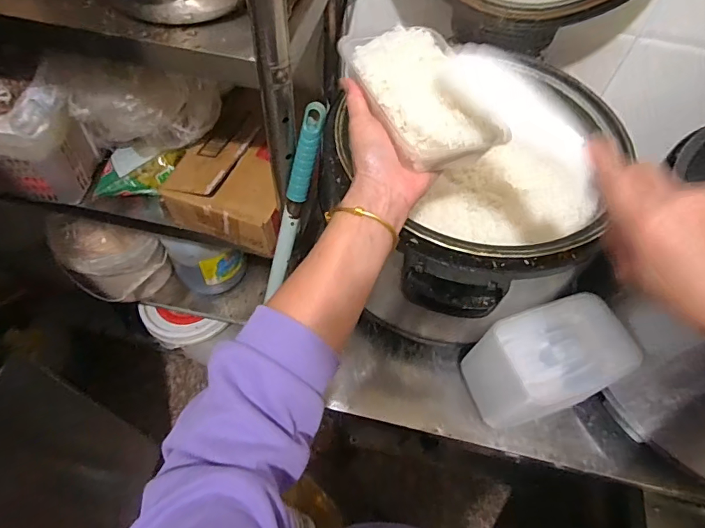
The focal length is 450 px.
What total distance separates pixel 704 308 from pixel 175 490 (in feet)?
1.081

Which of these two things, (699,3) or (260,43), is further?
(699,3)

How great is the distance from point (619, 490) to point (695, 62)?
0.656m

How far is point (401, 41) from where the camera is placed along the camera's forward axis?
406 mm

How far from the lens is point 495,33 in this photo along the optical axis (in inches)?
25.68

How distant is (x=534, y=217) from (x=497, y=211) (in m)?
0.044

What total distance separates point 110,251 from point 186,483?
0.857 m

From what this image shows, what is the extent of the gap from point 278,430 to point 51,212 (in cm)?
82.4

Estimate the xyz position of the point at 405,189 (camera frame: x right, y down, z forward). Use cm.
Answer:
(4.4, -6.2, 37.2)

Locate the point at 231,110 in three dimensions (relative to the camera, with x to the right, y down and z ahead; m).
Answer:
(-0.214, -0.271, 0.801)

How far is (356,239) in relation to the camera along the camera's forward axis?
0.358m

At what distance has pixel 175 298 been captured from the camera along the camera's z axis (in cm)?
110.6

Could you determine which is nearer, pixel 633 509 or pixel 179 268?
pixel 633 509

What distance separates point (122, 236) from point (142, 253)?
0.055 m

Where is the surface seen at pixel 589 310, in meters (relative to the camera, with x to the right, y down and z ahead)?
(0.290, 0.057, 0.554)

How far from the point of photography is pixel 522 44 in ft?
2.150

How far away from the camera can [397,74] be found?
38.3 cm

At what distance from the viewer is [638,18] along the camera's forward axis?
27.42 inches

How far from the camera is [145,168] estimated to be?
0.829 meters

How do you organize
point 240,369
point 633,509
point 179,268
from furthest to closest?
point 179,268 > point 633,509 > point 240,369

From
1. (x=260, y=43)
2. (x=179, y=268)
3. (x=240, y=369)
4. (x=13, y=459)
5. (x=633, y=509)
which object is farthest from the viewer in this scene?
(x=179, y=268)

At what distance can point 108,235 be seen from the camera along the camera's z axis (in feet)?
3.175

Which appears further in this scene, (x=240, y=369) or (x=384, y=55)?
(x=384, y=55)
